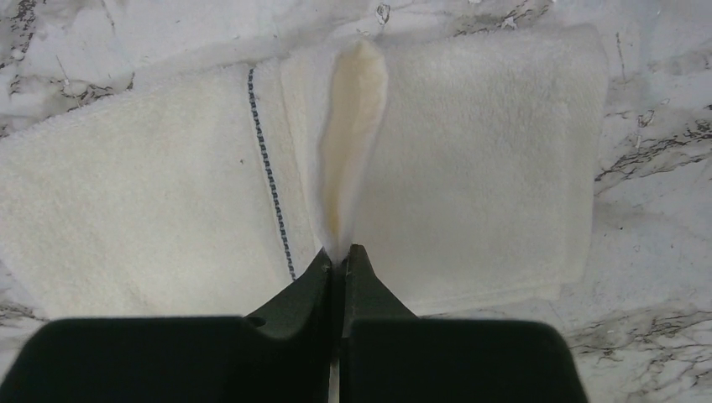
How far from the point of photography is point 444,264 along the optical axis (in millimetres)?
213

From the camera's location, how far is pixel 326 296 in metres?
0.090

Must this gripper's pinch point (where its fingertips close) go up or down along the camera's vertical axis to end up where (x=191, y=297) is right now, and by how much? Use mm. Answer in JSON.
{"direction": "down", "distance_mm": 43}

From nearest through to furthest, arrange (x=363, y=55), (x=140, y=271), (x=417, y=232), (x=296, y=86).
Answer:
1. (x=363, y=55)
2. (x=296, y=86)
3. (x=417, y=232)
4. (x=140, y=271)

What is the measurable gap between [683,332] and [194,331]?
297 millimetres

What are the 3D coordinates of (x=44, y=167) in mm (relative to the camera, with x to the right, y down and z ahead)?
(-185, -23, 211)

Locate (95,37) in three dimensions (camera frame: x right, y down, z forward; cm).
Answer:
(-13.2, -8.4, 18.0)

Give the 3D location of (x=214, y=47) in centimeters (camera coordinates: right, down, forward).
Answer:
(-7.1, -7.8, 17.8)

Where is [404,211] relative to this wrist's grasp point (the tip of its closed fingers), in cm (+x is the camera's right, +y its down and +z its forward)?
(3.2, -1.5, 5.2)

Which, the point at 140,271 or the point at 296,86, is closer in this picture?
the point at 296,86

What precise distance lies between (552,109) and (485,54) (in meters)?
0.043

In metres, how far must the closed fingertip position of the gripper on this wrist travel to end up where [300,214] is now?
0.067

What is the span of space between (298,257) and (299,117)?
0.085 metres

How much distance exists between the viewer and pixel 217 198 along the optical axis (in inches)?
8.30

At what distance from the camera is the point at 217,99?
0.616 feet

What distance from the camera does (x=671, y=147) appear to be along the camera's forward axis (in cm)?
18.1

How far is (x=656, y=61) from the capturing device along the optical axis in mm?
166

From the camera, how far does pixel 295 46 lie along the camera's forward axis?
17.5 centimetres

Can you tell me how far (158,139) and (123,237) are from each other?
7.3cm

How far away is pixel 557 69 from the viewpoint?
0.551 feet

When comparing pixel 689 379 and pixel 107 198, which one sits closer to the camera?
pixel 107 198

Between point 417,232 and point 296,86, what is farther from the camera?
point 417,232

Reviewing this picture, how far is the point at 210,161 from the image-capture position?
202 millimetres

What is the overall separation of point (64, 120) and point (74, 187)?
4.1 cm

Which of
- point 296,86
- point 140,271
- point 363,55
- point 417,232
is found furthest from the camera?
point 140,271

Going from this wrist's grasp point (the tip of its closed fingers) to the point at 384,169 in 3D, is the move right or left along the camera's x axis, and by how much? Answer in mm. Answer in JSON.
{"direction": "right", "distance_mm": 20}

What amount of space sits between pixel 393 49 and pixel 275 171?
88 mm
